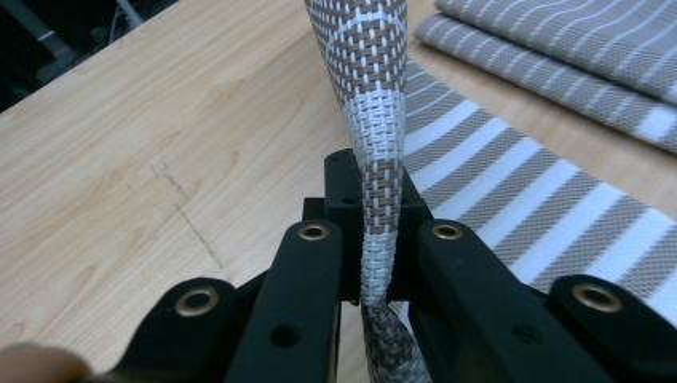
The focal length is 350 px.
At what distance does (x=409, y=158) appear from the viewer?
8.60 inches

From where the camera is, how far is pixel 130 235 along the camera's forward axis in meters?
0.226

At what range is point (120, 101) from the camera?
11.98 inches

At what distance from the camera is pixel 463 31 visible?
24.1cm

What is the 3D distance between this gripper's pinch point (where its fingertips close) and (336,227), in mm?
31

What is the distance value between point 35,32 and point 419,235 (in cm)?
190.9

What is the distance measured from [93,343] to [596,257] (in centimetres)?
27.0

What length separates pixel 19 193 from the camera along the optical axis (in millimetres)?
267

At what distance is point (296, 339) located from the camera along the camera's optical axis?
53 millimetres

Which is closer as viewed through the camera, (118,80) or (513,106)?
(513,106)

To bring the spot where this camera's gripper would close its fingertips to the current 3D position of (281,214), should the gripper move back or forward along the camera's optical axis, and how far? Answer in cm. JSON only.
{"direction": "forward", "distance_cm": 10.7}

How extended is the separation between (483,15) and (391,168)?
0.680ft

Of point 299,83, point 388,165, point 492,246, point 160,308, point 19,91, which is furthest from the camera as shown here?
point 19,91

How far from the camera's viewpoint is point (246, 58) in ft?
0.991

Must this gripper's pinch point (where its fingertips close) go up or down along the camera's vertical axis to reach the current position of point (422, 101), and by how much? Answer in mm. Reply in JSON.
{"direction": "up", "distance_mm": 58}

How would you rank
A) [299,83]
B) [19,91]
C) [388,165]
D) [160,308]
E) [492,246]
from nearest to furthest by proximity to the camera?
[160,308] < [388,165] < [492,246] < [299,83] < [19,91]

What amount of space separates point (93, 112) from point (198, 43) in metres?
0.112

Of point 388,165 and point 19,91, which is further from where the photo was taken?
point 19,91

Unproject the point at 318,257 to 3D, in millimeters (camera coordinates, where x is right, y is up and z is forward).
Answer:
(-4, -13, 70)

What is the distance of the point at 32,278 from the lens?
222 millimetres

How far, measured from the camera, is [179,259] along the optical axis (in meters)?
0.211

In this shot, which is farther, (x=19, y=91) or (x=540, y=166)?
(x=19, y=91)

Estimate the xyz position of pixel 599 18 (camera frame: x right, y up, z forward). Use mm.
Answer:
(162, 108, 213)

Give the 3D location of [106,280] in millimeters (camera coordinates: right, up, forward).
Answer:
(-143, -55, 212)

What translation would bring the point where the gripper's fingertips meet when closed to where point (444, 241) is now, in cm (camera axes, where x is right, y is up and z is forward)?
(1.8, -1.5, -3.3)

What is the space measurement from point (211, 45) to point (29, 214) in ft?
0.659

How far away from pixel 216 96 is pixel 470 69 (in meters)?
0.198
